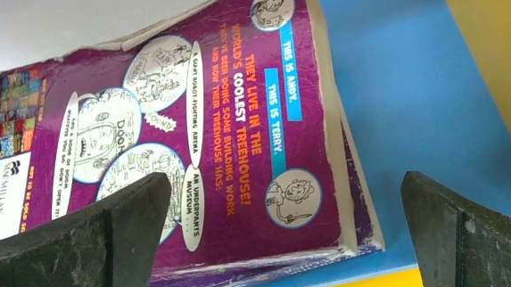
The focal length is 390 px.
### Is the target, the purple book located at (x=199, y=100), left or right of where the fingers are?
It's left for the purple book located at (x=199, y=100).

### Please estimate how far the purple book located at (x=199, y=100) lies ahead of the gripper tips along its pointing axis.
0.045 m in the pointing direction.

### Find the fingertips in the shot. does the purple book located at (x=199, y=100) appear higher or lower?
The purple book located at (x=199, y=100) is higher in the shot.

